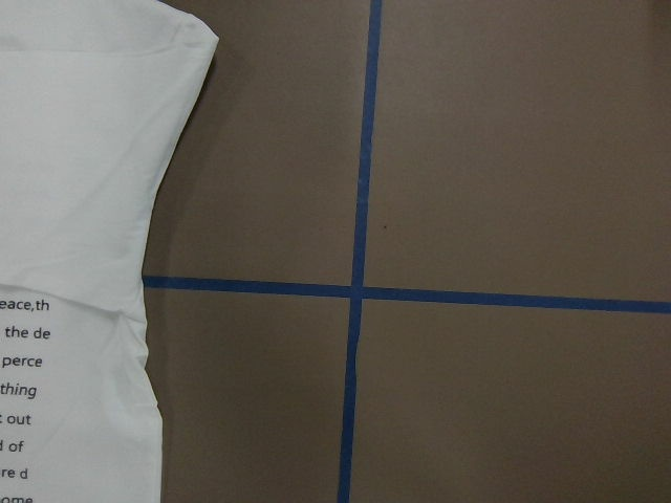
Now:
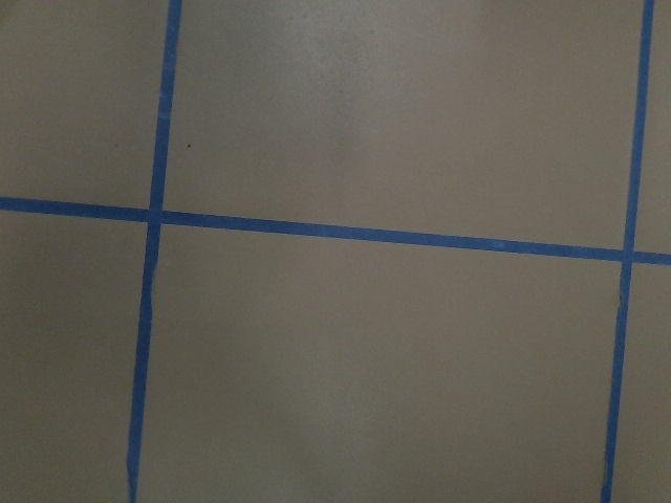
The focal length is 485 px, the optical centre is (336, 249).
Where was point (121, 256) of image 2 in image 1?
[327, 329]
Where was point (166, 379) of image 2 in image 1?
[370, 445]
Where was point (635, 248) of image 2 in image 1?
out of view
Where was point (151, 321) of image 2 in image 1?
[355, 389]
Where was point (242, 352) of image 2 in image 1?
[438, 418]
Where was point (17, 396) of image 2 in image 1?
[238, 462]
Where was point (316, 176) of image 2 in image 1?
[500, 249]
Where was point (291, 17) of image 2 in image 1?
[472, 105]
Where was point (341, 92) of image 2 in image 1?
[520, 171]
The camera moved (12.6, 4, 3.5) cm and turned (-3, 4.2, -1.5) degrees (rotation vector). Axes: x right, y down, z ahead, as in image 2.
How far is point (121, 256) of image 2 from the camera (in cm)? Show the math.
Match in image 1: (327, 329)
Lens distortion: small
Corrected for the turn = (327, 329) rotated by (3, -4.2, 1.5) degrees = (290, 303)
Disparity in x = 290 - 121 = 169 px
Pixels from centre = 290 - 336 = -46 px
Depth = (focal length * move right - pixels from centre * move ahead) / disparity = (485 * 12.6 - (-46) * 3.5) / 169 = (6111 - (-161)) / 169 = 6272 / 169 = 37.1 cm
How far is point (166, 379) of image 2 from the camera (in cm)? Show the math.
Match in image 1: (370, 445)
Lens distortion: small
Corrected for the turn = (370, 445) rotated by (3, -4.2, 1.5) degrees = (329, 416)
Disparity in x = 329 - 166 = 163 px
Pixels from centre = 329 - 336 = -7 px
Depth = (focal length * move right - pixels from centre * move ahead) / disparity = (485 * 12.6 - (-7) * 3.5) / 163 = (6111 - (-24.5)) / 163 = 6135.5 / 163 = 37.6 cm
